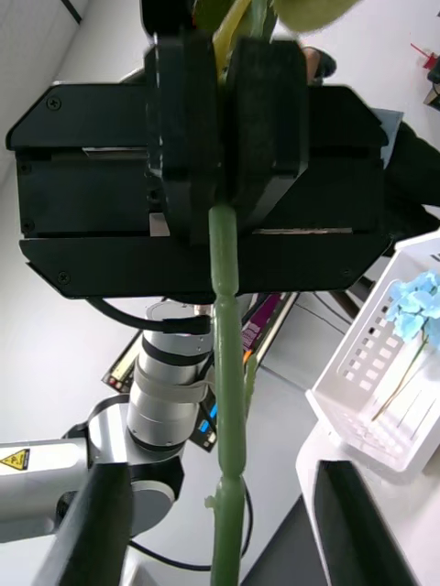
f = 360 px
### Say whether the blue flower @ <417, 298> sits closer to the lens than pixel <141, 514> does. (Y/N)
N.

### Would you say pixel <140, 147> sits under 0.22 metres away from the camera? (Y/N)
Y.

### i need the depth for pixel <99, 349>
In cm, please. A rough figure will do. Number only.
227

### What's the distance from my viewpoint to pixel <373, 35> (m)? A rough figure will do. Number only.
2.16

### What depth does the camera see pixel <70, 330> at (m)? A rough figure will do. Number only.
2.28

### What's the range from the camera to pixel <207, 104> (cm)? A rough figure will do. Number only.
6

